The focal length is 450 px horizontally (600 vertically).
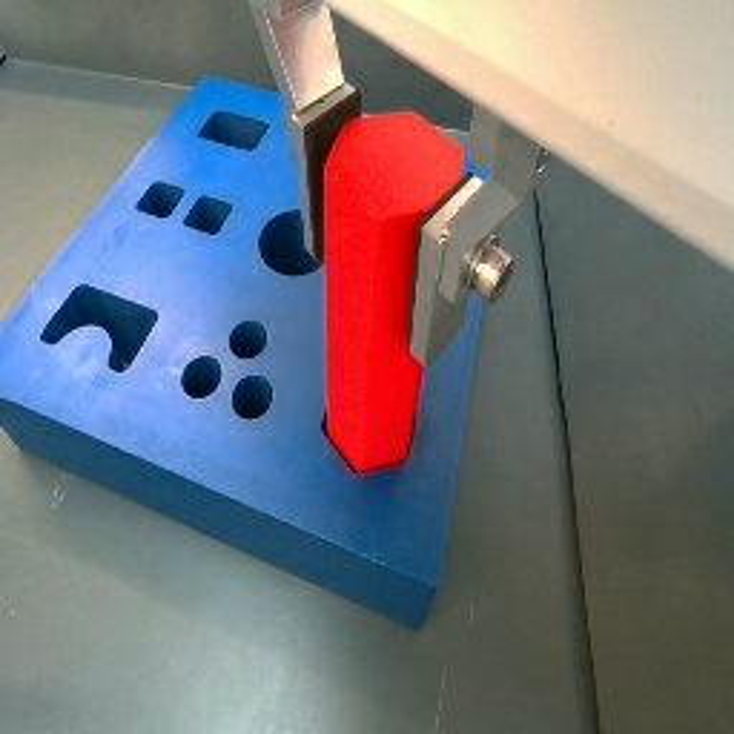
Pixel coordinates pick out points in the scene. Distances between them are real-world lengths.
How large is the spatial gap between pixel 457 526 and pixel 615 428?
9.1 cm

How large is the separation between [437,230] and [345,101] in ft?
0.140

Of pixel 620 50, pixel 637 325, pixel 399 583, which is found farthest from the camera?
pixel 637 325

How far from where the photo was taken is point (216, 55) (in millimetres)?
405

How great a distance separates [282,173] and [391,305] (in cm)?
17.9

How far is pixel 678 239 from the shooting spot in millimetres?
244

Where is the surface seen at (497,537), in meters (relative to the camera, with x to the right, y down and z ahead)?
(0.072, 0.066, 0.231)

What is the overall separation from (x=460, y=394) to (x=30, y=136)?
401mm

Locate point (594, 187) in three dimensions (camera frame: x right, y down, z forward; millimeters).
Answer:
(163, -93, 307)

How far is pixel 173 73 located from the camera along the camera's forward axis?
0.418 meters

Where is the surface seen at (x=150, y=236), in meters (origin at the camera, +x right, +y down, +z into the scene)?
(-0.119, -0.056, 0.254)

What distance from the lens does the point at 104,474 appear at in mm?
220

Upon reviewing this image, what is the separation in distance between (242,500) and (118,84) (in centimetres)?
38.4

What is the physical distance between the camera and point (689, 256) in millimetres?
236

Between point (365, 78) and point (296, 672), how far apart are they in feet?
1.161

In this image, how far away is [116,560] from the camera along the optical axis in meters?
0.219

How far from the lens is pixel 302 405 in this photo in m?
0.204

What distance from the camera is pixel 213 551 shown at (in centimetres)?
22.3

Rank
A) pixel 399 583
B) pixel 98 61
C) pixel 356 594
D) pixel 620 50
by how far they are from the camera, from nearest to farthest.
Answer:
pixel 620 50, pixel 399 583, pixel 356 594, pixel 98 61

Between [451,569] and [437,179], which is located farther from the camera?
[451,569]

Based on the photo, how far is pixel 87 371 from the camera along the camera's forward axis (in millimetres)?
210

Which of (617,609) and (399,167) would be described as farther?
(617,609)

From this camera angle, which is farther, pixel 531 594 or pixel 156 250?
pixel 156 250
